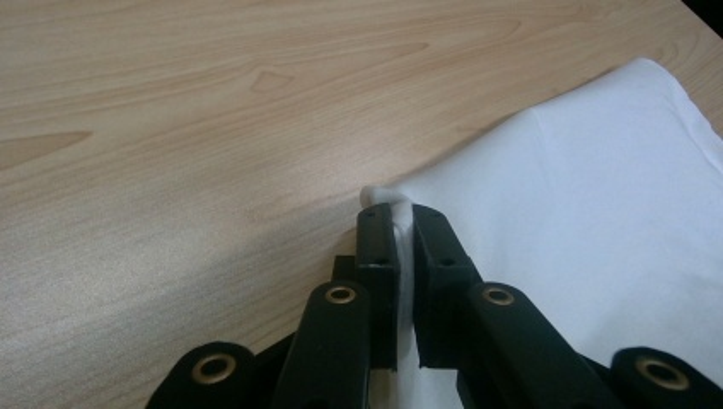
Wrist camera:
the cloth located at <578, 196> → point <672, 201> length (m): 0.075
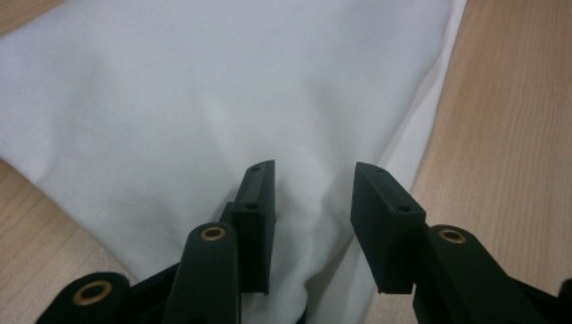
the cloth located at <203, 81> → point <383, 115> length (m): 0.079
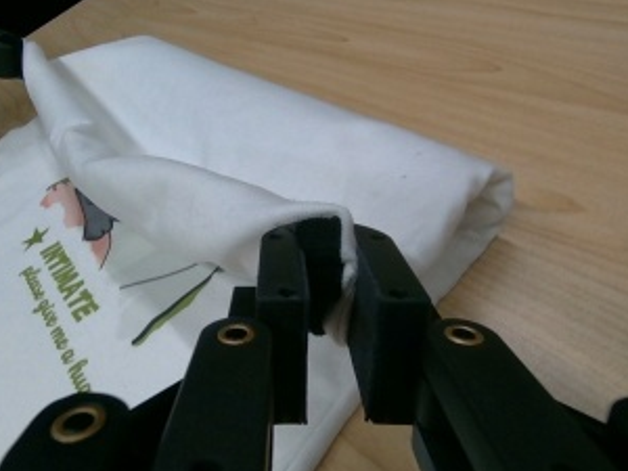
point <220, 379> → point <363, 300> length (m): 0.034
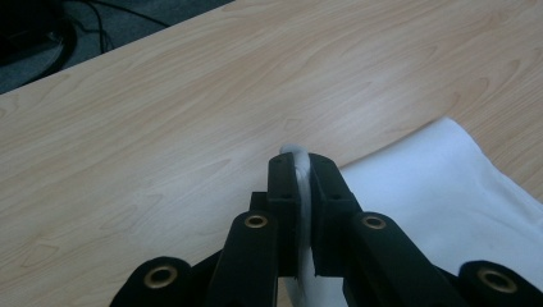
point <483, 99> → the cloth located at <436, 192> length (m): 0.129
